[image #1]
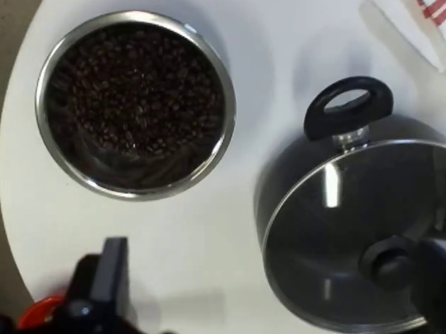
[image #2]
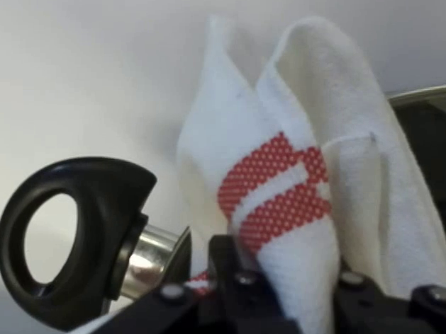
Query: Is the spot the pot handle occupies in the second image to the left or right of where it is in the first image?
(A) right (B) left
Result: B
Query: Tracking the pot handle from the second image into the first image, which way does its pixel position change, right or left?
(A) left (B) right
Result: B
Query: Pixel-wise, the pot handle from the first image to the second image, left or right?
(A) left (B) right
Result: A
